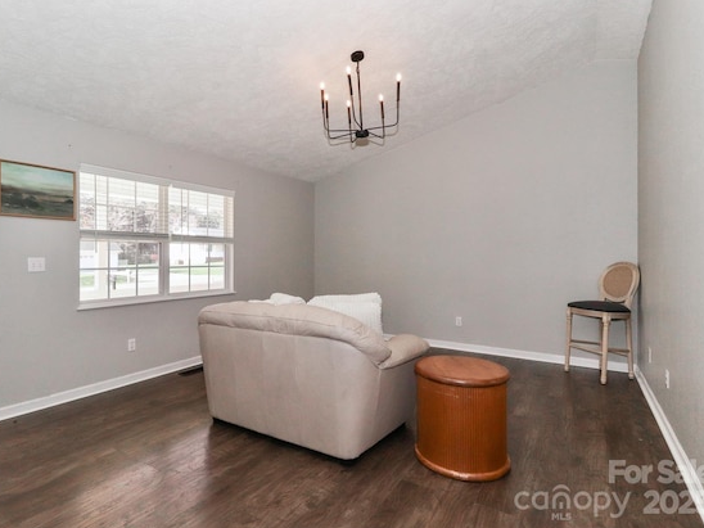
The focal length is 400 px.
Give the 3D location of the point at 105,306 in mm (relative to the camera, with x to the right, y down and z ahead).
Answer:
(-2237, 385, 3535)

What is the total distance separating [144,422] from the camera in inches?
114

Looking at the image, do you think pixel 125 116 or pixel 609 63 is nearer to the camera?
pixel 125 116

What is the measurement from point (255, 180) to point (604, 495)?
181 inches

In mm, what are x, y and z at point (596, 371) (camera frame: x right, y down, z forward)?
(2548, 1128, 4369)

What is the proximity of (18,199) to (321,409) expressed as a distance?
281 cm

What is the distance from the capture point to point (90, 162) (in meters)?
3.40

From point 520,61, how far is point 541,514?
4041mm

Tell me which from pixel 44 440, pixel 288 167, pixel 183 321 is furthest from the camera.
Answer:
pixel 288 167

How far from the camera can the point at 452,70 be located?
4073 mm

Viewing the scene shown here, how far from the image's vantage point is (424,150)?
545cm

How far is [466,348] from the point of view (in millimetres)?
5182

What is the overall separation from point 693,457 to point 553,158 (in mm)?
3417

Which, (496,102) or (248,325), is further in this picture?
(496,102)

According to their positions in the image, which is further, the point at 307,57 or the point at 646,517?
the point at 307,57

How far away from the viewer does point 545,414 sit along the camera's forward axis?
3.20m

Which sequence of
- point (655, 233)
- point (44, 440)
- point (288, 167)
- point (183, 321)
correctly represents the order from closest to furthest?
point (44, 440) → point (655, 233) → point (183, 321) → point (288, 167)

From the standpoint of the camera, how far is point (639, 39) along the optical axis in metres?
4.00

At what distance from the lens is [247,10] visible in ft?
8.85

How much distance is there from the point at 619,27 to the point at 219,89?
370 centimetres

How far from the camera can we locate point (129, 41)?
267cm

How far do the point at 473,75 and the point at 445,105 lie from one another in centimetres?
57

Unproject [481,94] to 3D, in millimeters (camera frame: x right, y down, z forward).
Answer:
(1476, -1955, 4715)
